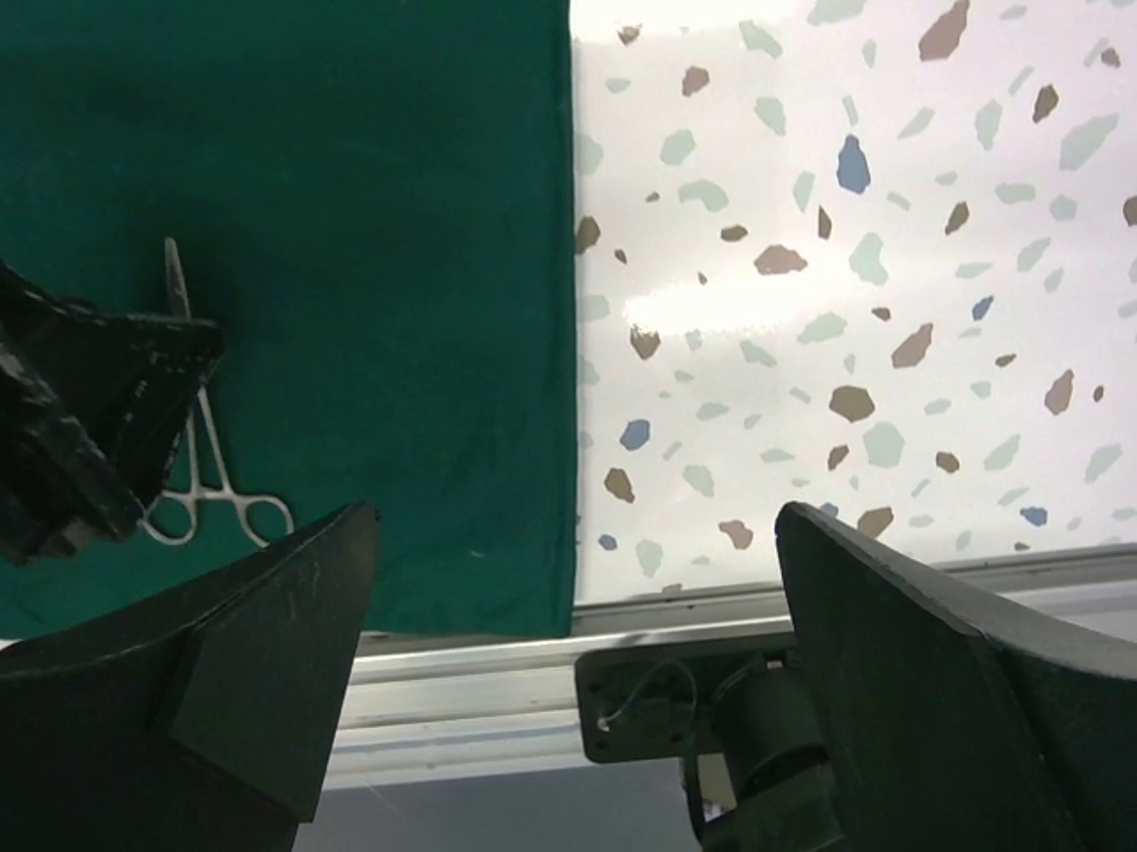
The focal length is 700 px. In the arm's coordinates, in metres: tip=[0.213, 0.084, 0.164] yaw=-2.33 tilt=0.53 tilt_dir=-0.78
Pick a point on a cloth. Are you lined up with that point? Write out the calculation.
Cloth: at (352, 164)
Where the gripper would land: (574, 356)
Error right in the image ≈ -0.083 m
Error up in the image ≈ 0.074 m
Image right, in the arm's axes = (cos(yaw), sin(yaw)) = (cos(-2.33), sin(-2.33)) = (-0.688, -0.725)
Image up, in the arm's axes = (-sin(yaw), cos(yaw)) = (0.725, -0.688)
Move = error right · image right + error up · image up = -0.083 · (-0.688, -0.725) + 0.074 · (0.725, -0.688) = (0.111, 0.009) m
New position = tip + move = (0.213, 0.084) + (0.111, 0.009) = (0.324, 0.093) m
Length of the move = √(0.111² + 0.009²) = 0.111 m
Lined up (within 0.02 m)? 0.111 ≥ 0.02, so no
